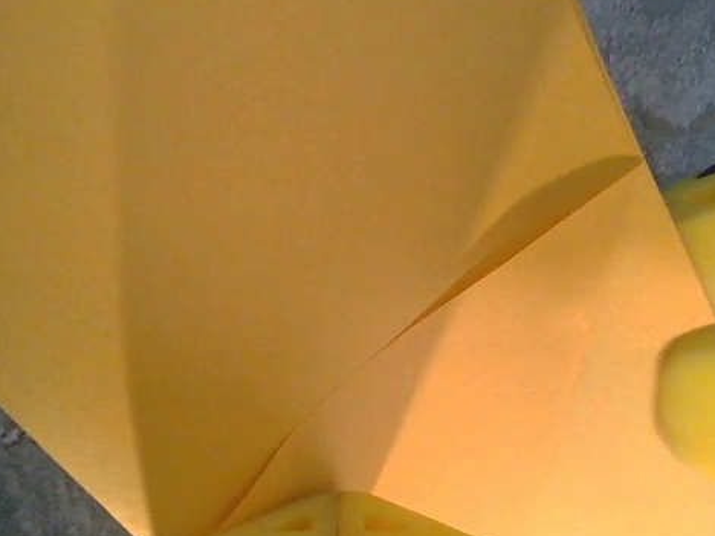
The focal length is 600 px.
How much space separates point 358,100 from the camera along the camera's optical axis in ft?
0.26

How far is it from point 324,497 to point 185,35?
6.4 cm

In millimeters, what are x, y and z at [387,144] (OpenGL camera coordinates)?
(4, 17, -84)

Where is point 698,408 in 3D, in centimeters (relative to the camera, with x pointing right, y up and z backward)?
(4.2, -1.7, -7.5)

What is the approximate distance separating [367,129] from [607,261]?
58 mm

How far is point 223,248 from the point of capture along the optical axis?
0.07 metres

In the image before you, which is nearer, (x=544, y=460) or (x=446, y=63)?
(x=446, y=63)

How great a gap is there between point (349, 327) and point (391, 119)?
1.16 inches

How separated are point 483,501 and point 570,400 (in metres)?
0.03

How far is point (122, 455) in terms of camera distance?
7.0 centimetres

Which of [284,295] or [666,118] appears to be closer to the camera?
[284,295]

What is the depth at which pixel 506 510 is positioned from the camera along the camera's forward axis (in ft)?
0.37

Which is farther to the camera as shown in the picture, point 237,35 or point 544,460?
point 544,460

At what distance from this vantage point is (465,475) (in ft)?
0.34

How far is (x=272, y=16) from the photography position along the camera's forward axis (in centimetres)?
7.2

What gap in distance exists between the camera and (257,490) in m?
0.08

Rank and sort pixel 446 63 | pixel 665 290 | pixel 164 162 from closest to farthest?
pixel 164 162 < pixel 446 63 < pixel 665 290

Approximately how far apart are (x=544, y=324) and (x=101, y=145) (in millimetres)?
80

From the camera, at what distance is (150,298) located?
68 mm

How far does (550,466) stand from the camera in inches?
4.63

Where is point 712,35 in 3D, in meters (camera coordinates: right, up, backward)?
(0.072, 0.047, -0.128)

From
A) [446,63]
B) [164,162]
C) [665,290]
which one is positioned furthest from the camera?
[665,290]

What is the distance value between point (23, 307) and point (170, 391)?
2.0 cm
